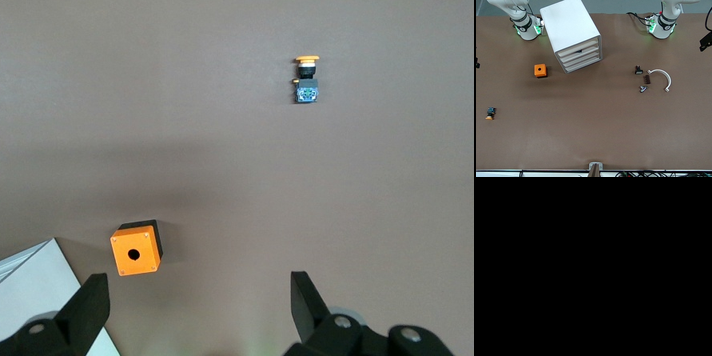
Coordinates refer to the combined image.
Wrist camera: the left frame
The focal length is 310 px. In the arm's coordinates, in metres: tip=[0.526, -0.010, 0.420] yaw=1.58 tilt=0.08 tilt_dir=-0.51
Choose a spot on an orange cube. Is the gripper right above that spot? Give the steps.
Orange cube: at (137, 250)
Where the gripper would land: (221, 155)
Offset right in the picture ≈ -0.157 m
Offset up in the picture ≈ -0.171 m
Picture right, in the arm's axes = (cos(yaw), sin(yaw)) = (cos(1.58), sin(1.58)) = (-0.009, 1.000)
Picture up, in the arm's axes = (-sin(yaw), cos(yaw)) = (-1.000, -0.009)
Move = offset right × picture right + offset up × picture up = -0.157 × (-0.009, 1.000) + (-0.171) × (-1.000, -0.009) = (0.172, -0.155) m
Goal = tip + move = (0.526, -0.010) + (0.172, -0.155) = (0.698, -0.165) m
Length of the move = √(0.172² + (-0.155)²) = 0.232 m
Lined up (within 0.02 m)? 0.232 ≥ 0.02, so no
